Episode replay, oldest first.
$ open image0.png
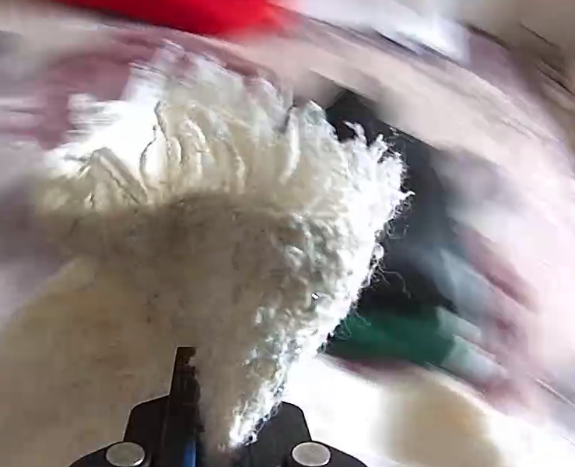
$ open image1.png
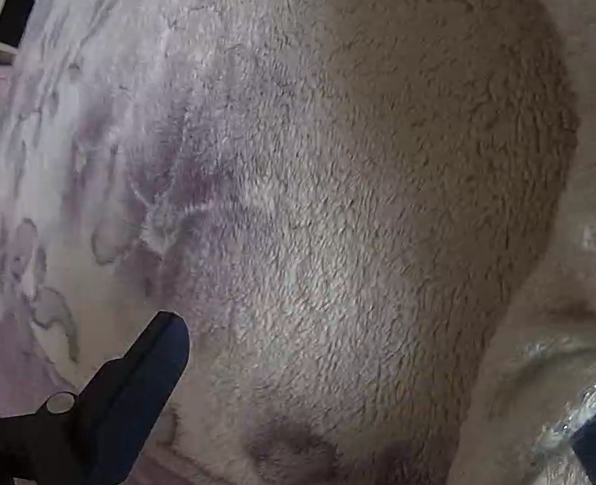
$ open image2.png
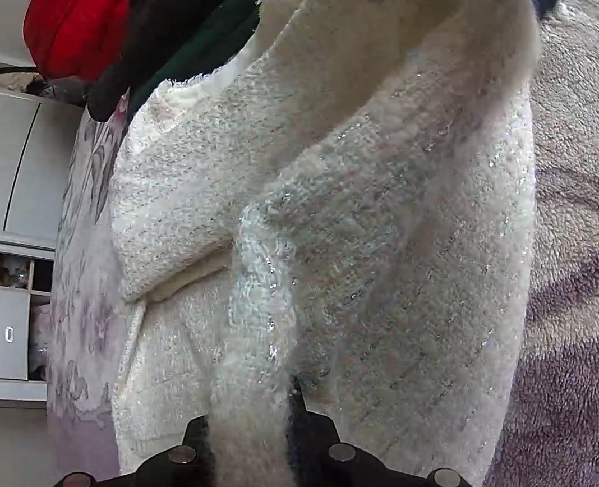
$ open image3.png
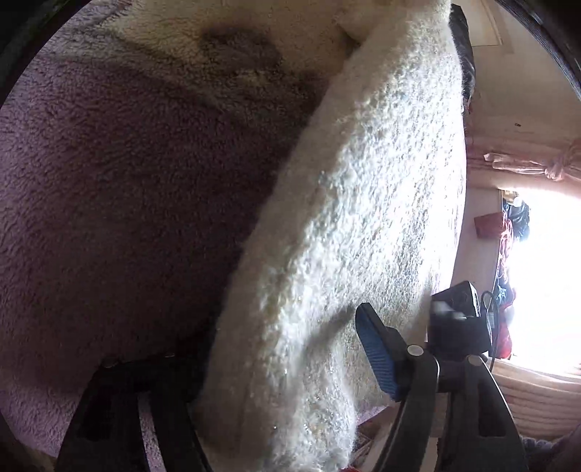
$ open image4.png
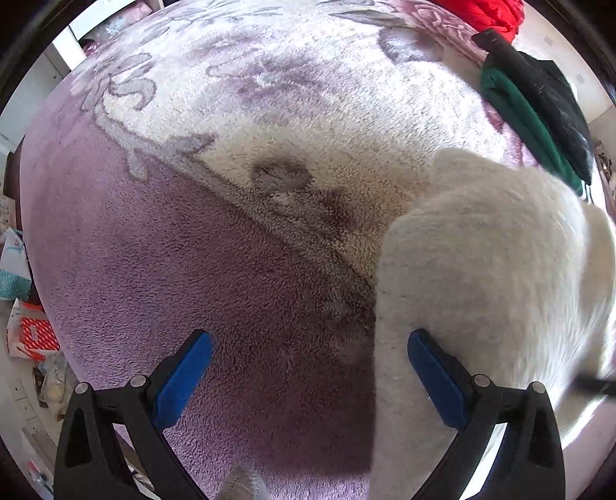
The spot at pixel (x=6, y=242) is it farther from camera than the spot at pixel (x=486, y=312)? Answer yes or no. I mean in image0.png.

no

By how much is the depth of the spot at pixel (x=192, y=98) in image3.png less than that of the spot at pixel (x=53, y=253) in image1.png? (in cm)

20.8 cm

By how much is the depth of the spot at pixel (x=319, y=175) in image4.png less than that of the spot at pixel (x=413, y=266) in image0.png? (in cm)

25.4 cm

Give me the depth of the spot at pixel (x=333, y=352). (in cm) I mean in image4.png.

16.4 cm

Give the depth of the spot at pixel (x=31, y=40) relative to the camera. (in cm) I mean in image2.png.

74.5 cm

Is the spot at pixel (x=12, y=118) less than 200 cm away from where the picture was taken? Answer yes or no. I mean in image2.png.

yes

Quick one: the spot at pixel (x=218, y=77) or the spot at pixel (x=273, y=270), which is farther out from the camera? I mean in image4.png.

the spot at pixel (x=218, y=77)

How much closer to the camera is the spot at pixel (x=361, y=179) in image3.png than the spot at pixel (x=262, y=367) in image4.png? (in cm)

6.9 cm

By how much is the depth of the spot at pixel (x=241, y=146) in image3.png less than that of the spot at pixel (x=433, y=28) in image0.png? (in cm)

98.6 cm

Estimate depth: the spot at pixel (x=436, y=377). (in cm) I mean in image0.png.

43.3 cm

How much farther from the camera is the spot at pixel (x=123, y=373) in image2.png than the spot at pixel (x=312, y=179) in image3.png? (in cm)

22.1 cm

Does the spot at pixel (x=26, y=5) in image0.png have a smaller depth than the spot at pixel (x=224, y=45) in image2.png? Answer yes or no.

no

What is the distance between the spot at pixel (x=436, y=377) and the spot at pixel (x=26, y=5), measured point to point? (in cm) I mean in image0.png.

101.3 cm

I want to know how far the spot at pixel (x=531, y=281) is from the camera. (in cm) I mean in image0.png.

58.7 cm

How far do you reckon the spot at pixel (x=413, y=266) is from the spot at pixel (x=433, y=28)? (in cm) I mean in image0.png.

89.4 cm

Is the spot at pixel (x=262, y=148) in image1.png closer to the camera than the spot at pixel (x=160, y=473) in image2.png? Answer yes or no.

no

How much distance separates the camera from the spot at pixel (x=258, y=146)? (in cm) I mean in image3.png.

12.0 cm

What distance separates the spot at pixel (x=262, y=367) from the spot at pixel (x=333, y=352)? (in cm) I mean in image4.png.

5.2 cm

